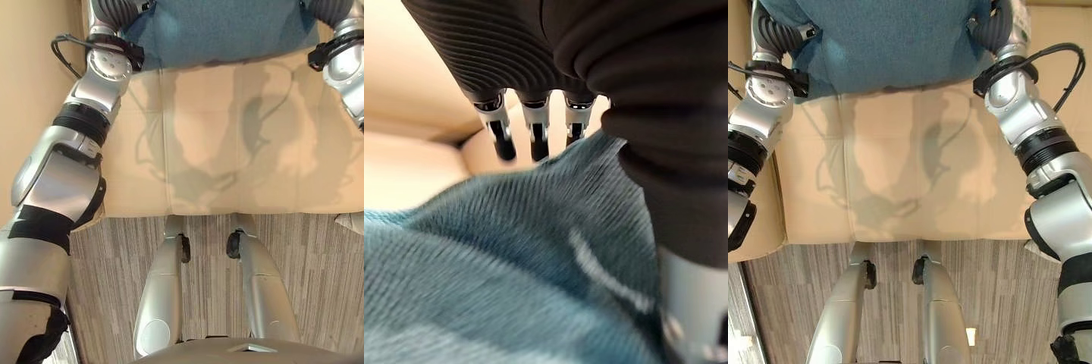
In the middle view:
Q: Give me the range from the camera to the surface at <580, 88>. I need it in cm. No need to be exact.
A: Around 10 centimetres
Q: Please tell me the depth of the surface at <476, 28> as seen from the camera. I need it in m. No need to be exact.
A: Around 0.08 metres
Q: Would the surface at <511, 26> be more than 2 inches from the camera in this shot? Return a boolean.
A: True
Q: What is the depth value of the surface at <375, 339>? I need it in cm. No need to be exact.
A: Around 8 centimetres
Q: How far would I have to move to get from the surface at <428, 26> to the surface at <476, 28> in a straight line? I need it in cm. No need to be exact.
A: Around 2 centimetres
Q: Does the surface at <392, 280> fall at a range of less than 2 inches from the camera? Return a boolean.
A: False
